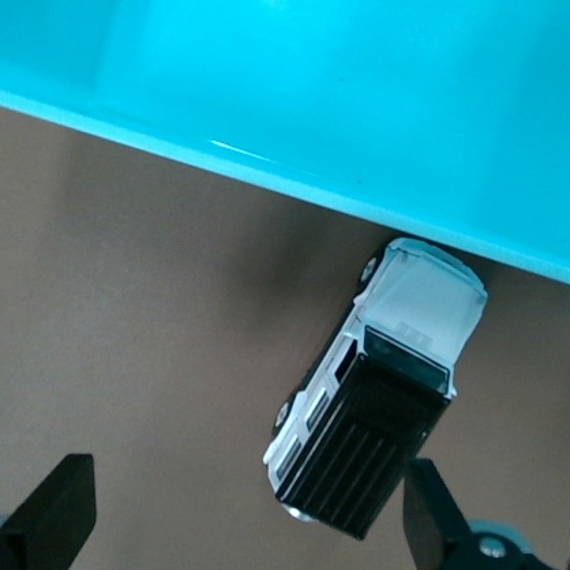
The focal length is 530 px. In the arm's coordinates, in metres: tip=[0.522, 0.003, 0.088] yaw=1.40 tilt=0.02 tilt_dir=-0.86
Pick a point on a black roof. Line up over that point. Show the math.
Black roof: at (379, 409)
Spot straight below the gripper: (267, 372)
Gap right in the image ≈ 0.046 m
Gap up in the image ≈ 0.003 m
Image right, in the arm's axes = (cos(yaw), sin(yaw)) = (cos(1.40), sin(1.40)) = (0.170, 0.985)
Image up, in the arm's axes = (-sin(yaw), cos(yaw)) = (-0.985, 0.170)
Move = gap right * image right + gap up * image up = 0.046 * (0.170, 0.985) + 0.003 * (-0.985, 0.170) = (0.005, 0.046) m
Goal = tip + move = (0.522, 0.003) + (0.005, 0.046) = (0.527, 0.049) m
Length of the move = sqrt(0.005^2 + 0.046^2) = 0.046 m
Lined up already (within 0.02 m)? 0.046 >= 0.02, so no
